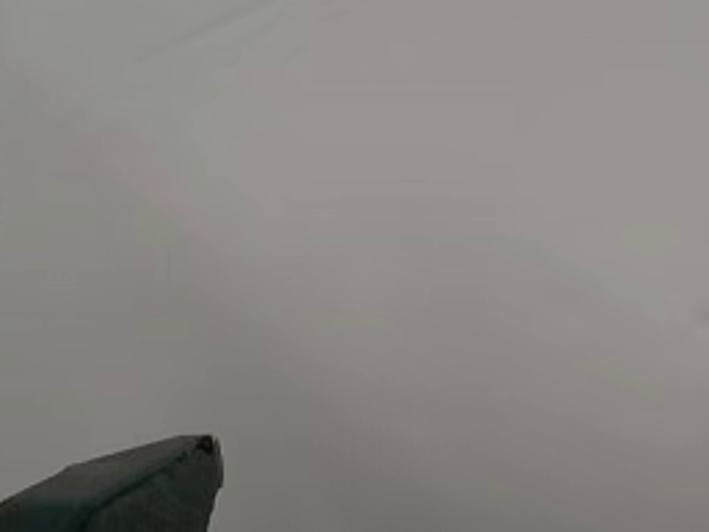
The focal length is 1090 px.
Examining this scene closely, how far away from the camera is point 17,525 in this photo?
0.073 m

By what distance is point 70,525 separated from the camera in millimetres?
73

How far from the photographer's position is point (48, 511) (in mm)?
74

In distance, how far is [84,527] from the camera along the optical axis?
0.241 feet
